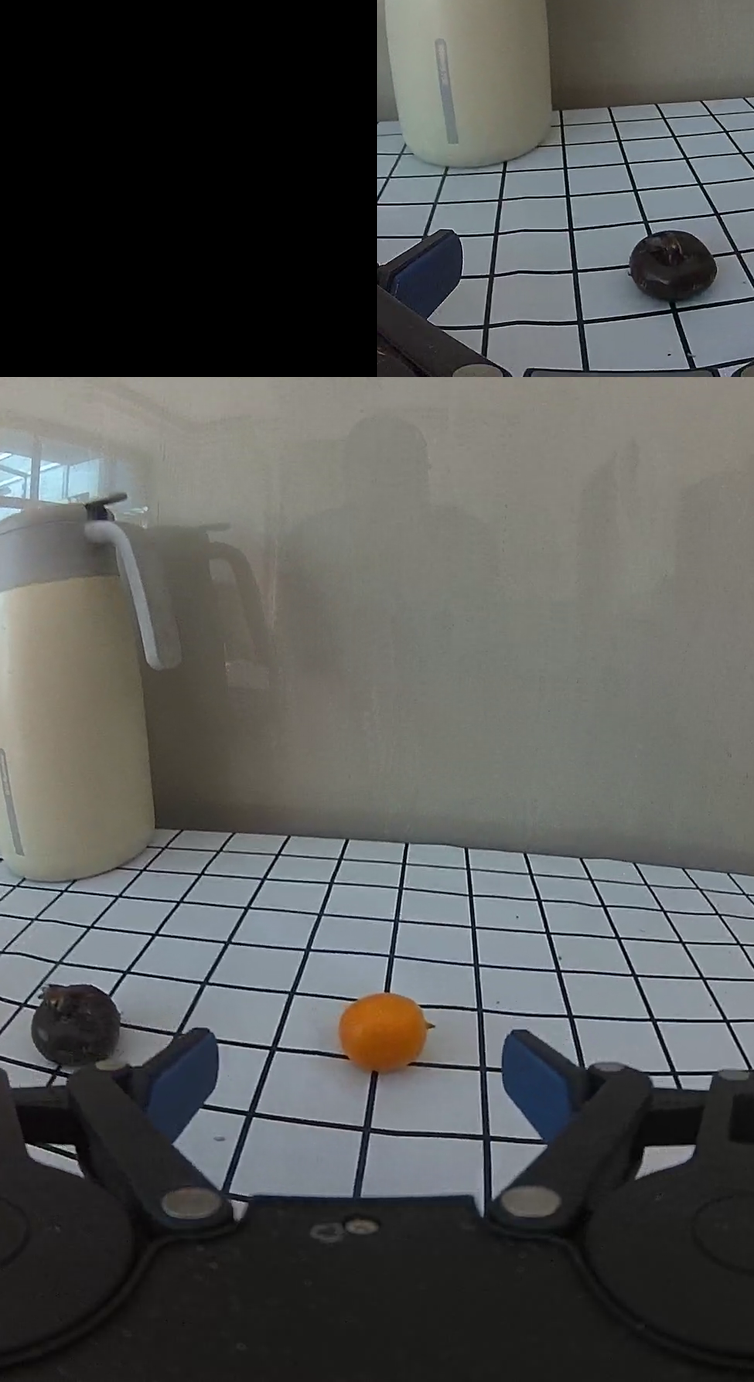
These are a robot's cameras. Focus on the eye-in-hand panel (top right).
### Jaw opening for the dark wrinkled fruit at <673, 267> in cm? A rough figure will do. Spell it out.
four centimetres

